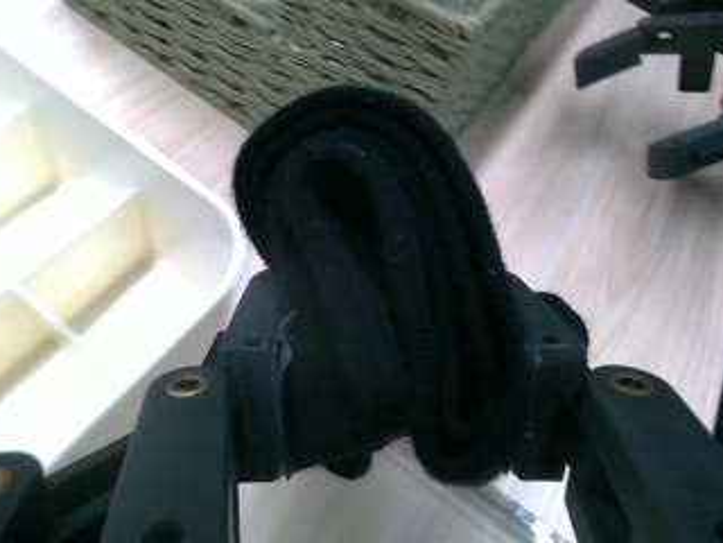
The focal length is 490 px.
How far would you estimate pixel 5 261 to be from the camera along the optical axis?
209mm

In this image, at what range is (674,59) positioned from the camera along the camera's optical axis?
44.0cm

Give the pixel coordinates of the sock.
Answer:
(387, 259)

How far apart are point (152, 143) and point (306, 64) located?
0.099 m

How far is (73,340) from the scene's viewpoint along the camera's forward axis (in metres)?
0.198

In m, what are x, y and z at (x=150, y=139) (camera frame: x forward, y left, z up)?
(0.263, 0.117, 0.073)

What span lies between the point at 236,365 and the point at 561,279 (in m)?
0.252

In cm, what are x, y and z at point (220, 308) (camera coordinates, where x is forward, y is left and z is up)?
(15.6, 4.6, -1.2)

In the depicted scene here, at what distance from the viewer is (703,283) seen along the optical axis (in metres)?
0.313

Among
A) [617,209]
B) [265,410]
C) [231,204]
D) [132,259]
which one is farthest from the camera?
[617,209]

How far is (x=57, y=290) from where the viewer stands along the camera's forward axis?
0.603 feet

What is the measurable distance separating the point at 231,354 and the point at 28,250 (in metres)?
0.196

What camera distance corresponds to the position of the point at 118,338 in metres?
0.205

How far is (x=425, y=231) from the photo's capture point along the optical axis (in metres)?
0.069

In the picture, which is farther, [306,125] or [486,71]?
[486,71]

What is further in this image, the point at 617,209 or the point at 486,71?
the point at 617,209

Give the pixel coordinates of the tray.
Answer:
(23, 259)

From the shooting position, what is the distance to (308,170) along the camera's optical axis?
0.072 m

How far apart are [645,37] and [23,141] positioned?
35.1 cm
